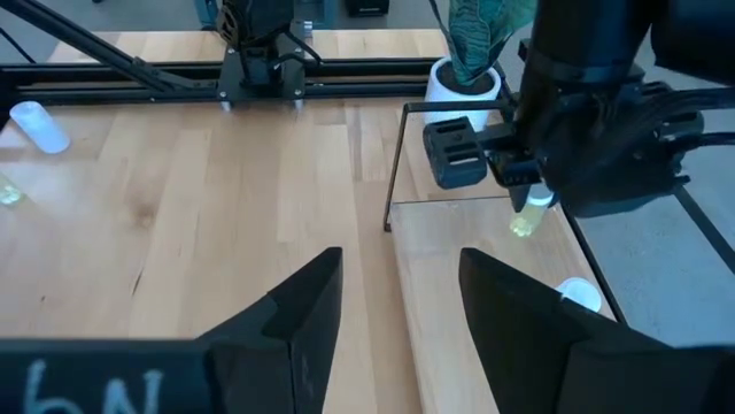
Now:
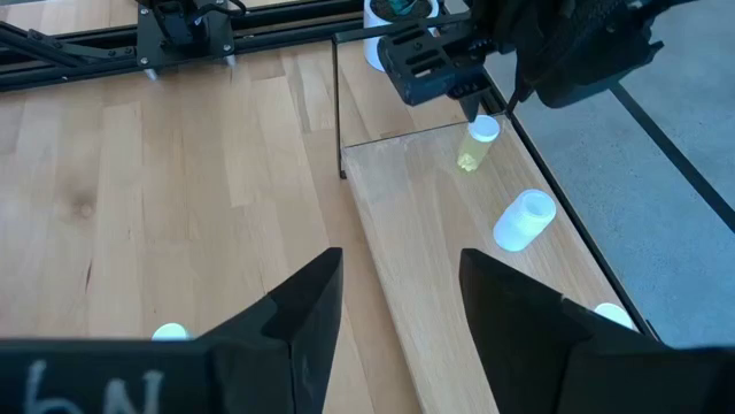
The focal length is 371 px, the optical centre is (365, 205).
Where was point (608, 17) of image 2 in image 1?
moved
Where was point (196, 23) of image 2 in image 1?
[275, 68]
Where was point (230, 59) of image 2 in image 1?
[298, 102]
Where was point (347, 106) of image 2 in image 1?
[400, 161]
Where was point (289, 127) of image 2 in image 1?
[343, 173]
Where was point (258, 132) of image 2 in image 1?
[313, 174]
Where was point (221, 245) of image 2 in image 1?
[261, 276]
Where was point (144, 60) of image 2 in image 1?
[222, 93]
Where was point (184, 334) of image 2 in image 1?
hidden
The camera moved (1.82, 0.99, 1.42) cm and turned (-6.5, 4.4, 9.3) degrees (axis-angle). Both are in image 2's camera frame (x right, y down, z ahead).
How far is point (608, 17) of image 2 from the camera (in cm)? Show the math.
In image 1: it moved, so can't triangulate
Estimated depth ~ 19.2 cm
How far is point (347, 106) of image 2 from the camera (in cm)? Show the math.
In image 1: (400, 161)
Lens distortion: small
Without the rotation = (400, 161) rotated by (6.5, -4.4, -9.3) degrees = (361, 115)
Parallax in x = 361 - 347 = 14 px
Pixels from centre = 361 - 365 = -4 px
Depth = (focal length * move right - pixels from centre * move ahead) / parallax = (371 * 1.82 - (-4) * 1.42) / 14 = (675.22 - (-5.68)) / 14 = 680.9 / 14 = 48.6 cm
